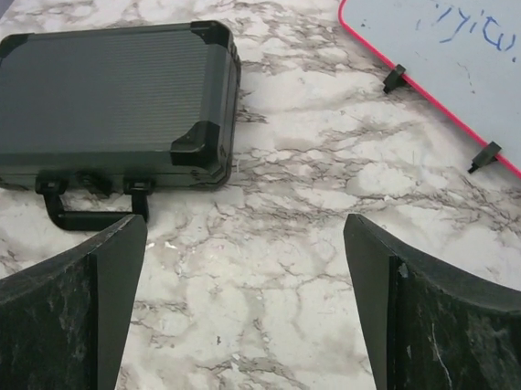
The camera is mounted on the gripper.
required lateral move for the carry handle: left
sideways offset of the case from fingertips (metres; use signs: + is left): 0.18
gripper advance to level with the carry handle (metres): 0.20
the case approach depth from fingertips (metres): 0.27
